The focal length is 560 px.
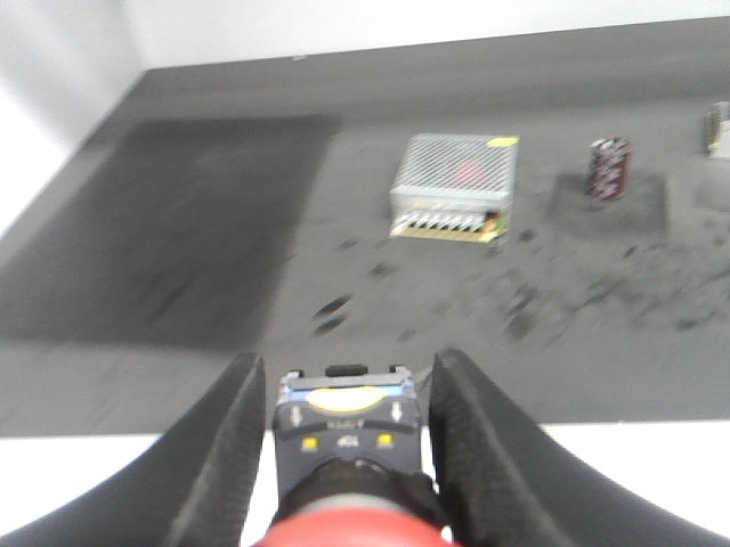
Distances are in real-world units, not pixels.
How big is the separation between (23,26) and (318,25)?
1.395 feet

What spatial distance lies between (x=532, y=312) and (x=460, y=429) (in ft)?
1.11

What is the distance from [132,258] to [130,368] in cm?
14.2

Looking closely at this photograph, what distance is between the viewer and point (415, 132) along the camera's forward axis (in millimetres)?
671

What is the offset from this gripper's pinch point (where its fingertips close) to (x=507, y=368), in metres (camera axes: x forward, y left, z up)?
(0.256, -0.104, -0.050)

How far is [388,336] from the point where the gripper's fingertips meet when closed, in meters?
0.29

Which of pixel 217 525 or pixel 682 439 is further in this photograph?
pixel 682 439

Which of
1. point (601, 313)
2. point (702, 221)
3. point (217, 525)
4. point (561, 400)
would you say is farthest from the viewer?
point (702, 221)

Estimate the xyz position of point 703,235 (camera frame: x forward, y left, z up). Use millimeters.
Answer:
(465, -289, 12)

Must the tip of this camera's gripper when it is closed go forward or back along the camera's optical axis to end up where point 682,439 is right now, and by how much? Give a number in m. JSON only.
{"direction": "forward", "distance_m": 0.180}

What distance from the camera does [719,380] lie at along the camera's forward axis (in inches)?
13.91

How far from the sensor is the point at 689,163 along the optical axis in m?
0.55

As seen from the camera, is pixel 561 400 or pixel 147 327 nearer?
pixel 561 400

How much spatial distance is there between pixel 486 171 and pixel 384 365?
0.22 m

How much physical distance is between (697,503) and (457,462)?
248mm

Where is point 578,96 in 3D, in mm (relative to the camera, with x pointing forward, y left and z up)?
(700, -282, 189)

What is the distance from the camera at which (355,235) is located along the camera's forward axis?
516 mm

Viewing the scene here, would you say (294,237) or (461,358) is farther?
(294,237)

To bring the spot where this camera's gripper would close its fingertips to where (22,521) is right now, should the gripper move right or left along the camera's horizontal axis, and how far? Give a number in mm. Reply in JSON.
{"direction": "left", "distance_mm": 181}

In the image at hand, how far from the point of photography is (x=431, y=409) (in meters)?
0.12

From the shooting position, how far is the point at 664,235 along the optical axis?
18.52 inches

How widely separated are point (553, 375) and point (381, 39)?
69.7 centimetres

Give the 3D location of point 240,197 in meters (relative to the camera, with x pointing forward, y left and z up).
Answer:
(0.592, 0.116, 0.054)

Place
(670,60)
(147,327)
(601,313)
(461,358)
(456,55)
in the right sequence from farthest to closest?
(456,55) → (670,60) → (147,327) → (601,313) → (461,358)

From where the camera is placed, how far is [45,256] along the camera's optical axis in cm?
54.4

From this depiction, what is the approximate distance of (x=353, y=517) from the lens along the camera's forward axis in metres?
0.08

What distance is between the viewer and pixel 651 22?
34.84 inches
